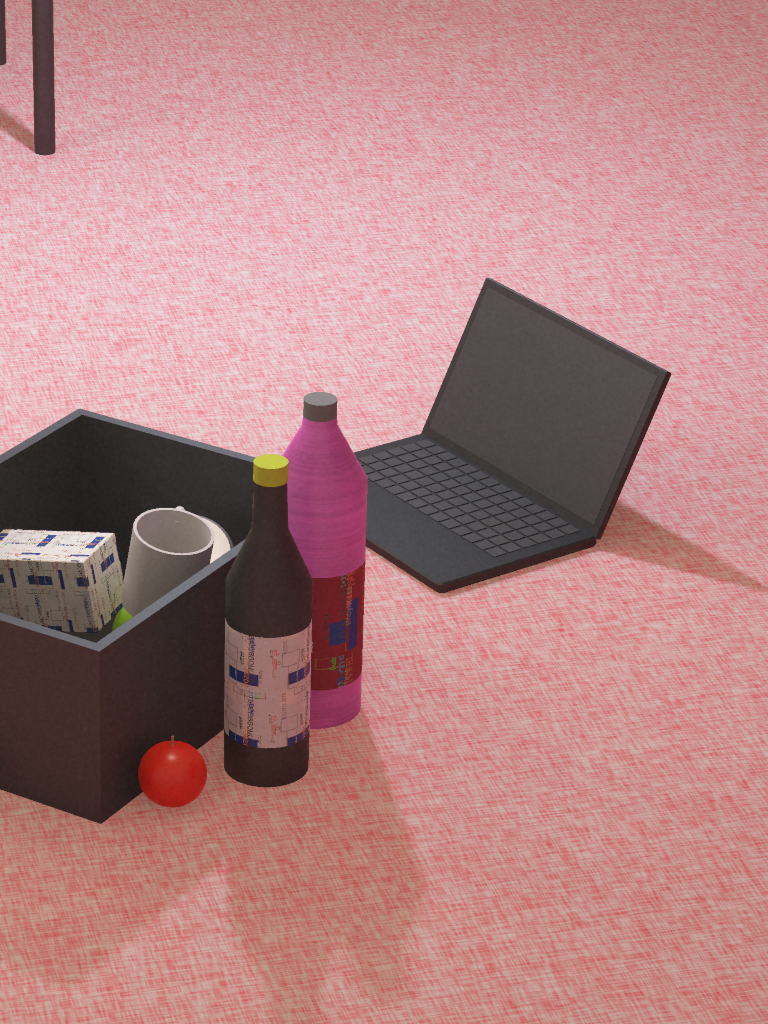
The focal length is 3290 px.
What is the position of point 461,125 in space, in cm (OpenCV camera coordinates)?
(10.6, -53.0, 451.6)

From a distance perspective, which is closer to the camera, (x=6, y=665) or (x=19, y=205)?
(x=6, y=665)

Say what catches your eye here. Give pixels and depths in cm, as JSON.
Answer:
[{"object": "bottle", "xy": [330, 555], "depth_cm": 293.5}, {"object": "mug", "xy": [164, 555], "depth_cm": 296.9}]

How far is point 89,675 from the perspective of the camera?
2793mm

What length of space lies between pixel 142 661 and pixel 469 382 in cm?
79.7

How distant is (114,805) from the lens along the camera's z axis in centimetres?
286.4

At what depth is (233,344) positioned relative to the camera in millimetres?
3808

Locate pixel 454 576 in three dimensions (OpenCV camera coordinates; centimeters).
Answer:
(7.0, 6.4, 326.8)

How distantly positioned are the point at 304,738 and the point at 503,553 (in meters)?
0.468

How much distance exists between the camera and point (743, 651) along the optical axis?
3.170 m

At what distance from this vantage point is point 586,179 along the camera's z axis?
14.233ft

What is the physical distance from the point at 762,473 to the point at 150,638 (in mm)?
930

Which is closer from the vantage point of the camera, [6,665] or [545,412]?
[6,665]

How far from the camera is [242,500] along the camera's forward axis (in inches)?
123.87

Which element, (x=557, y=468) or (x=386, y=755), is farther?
(x=557, y=468)

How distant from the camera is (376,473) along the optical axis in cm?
347.5

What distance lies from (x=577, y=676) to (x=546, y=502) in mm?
345

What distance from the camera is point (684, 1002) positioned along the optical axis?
8.641 feet
